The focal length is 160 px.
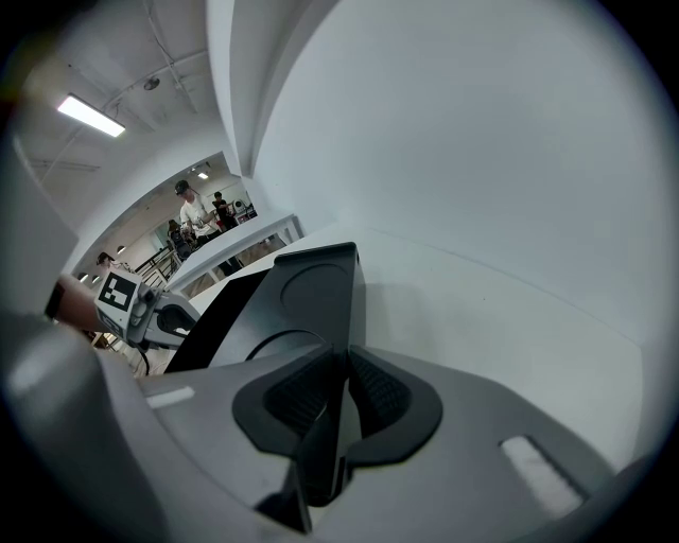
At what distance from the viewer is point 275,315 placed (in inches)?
5.56

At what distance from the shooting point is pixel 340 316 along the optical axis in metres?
0.131

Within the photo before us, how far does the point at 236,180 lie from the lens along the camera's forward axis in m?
3.088

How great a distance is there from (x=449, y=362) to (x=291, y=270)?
0.649 feet

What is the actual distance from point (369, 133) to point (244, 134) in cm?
125.0

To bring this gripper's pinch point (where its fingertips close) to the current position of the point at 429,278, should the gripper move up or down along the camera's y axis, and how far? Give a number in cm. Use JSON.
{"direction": "up", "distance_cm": 3.8}

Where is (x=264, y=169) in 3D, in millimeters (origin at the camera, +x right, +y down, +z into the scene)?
(-697, -908, 1236)

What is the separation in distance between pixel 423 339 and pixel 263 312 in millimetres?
171

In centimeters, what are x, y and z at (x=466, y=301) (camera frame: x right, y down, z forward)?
(16.1, 4.2, 17.4)

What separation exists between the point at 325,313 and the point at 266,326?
0.057 meters

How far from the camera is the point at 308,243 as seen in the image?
47.2 centimetres

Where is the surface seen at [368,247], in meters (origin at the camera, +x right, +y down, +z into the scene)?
(0.061, -0.048, 0.355)

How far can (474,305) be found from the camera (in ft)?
0.541

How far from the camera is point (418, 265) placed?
0.259 metres

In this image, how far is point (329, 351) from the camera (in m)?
0.100

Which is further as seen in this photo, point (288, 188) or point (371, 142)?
point (288, 188)

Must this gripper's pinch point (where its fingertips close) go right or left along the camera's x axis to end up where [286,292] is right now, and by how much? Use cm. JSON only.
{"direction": "left", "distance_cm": 4.9}

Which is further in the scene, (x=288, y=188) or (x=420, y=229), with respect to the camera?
(x=288, y=188)

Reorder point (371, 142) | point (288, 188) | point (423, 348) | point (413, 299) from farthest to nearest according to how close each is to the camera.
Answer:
point (288, 188) > point (371, 142) > point (413, 299) > point (423, 348)

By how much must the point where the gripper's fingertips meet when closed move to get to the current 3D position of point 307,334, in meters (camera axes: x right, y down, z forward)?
(-0.021, 0.001, 0.019)

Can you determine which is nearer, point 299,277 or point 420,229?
point 299,277

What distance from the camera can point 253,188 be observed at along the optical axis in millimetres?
2485

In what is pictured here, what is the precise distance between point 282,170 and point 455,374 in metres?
1.088

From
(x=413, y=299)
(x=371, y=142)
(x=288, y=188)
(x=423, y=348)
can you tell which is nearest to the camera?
(x=423, y=348)

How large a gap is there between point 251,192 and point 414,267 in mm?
3342

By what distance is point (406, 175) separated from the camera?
0.833 feet

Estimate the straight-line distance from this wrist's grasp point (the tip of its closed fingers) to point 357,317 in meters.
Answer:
0.043
